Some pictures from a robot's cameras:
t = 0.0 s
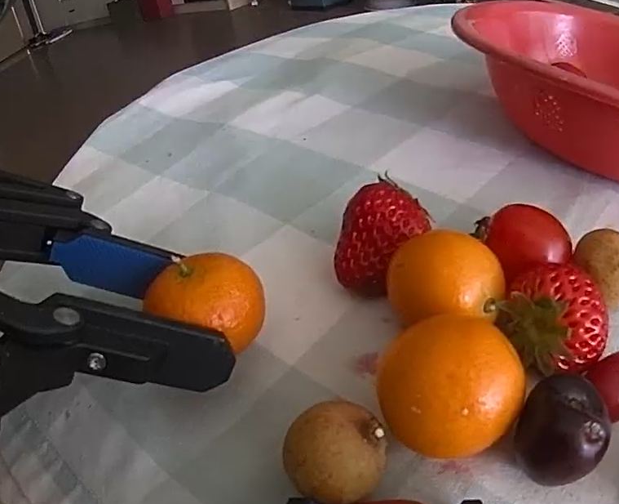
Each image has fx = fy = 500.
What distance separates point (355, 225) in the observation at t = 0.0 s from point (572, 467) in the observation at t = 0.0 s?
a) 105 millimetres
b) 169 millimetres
a)

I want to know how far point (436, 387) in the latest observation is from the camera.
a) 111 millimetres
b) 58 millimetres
a)

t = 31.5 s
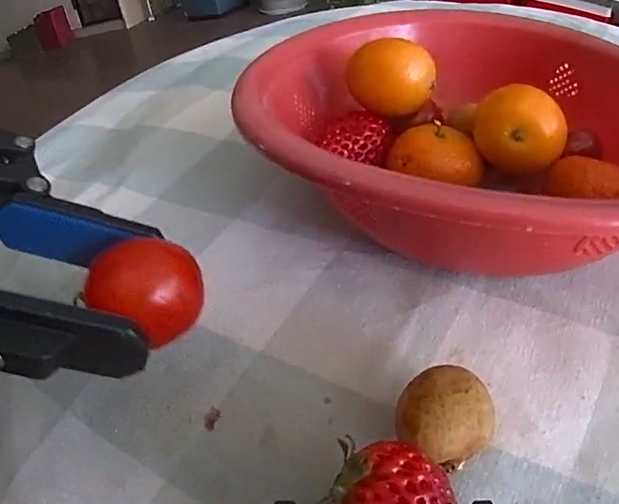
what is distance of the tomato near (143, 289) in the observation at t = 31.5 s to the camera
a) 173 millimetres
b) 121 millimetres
b)

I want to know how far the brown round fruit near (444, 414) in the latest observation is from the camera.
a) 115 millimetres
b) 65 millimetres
a)

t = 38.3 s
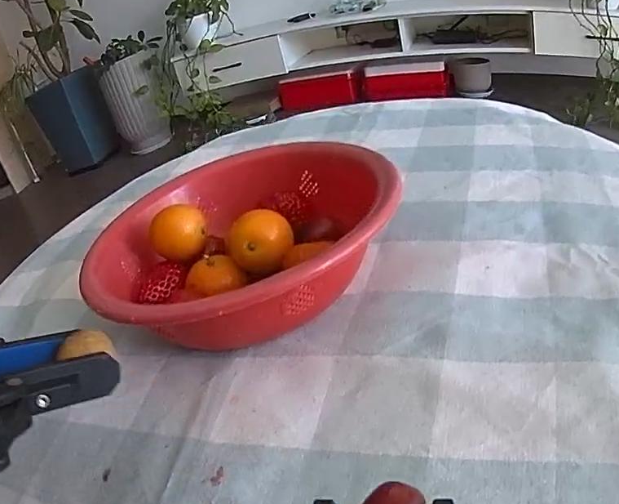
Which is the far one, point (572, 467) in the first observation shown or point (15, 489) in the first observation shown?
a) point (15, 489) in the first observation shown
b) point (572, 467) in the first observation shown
a)

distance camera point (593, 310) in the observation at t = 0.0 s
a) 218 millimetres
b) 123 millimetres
b)

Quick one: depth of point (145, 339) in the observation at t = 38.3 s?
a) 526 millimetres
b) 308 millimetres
b)

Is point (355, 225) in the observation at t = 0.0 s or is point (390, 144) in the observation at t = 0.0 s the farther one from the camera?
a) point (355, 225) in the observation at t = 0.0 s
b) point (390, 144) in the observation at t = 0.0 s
b)

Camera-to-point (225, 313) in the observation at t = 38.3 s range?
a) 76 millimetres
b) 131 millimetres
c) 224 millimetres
c)

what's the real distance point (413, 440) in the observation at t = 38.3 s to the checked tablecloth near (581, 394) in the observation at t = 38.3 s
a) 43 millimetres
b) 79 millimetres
b)

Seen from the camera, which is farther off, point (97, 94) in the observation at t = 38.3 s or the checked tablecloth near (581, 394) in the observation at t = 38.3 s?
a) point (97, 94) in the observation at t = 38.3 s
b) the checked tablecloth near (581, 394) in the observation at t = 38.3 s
a)

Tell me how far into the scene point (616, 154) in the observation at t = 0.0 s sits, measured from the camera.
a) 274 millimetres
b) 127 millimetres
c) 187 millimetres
c)

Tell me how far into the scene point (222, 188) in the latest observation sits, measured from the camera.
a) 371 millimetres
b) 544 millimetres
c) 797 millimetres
a)

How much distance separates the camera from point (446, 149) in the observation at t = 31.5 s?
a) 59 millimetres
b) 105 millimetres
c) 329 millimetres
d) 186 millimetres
d)

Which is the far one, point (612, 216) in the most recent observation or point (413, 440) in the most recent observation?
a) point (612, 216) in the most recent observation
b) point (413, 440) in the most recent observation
a)

